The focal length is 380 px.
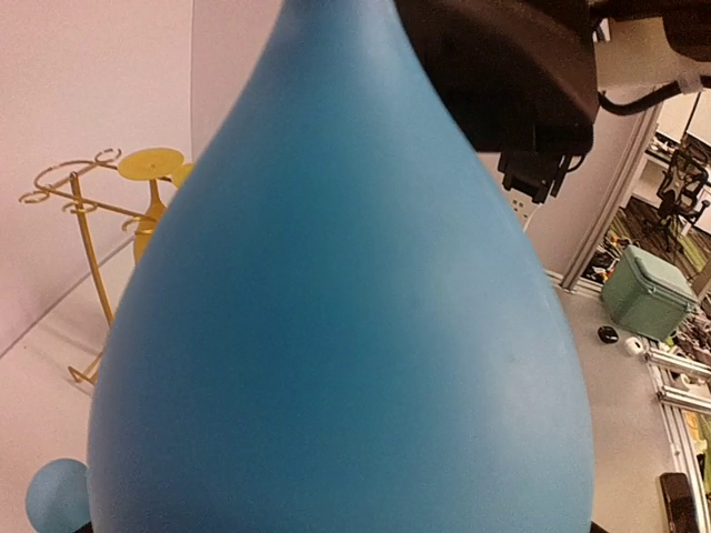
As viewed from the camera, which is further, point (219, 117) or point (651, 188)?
point (651, 188)

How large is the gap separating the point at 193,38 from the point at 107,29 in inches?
10.88

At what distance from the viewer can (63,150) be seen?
543 millimetres

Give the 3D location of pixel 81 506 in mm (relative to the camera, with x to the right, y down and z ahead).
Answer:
(-279, 260, 273)

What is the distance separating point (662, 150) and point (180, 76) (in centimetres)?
500.3

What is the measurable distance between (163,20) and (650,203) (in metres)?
5.09

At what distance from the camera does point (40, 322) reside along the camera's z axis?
0.54 m

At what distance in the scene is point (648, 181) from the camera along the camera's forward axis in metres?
3.54

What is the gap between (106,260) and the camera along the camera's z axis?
727 mm

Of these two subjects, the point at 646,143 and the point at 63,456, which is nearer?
the point at 63,456

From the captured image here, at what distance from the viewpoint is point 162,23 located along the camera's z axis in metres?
0.65

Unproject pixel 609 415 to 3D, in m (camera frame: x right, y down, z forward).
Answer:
(0.506, 0.298, 0.563)

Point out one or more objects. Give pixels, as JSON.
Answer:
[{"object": "yellow glass", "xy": [152, 167]}, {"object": "gold wire wine glass rack", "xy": [83, 211]}]

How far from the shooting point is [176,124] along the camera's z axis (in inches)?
33.42

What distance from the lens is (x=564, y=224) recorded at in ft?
2.64

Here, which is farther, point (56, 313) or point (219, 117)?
point (219, 117)

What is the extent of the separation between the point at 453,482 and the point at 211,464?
0.03 m

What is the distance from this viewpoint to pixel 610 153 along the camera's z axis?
2.223 ft
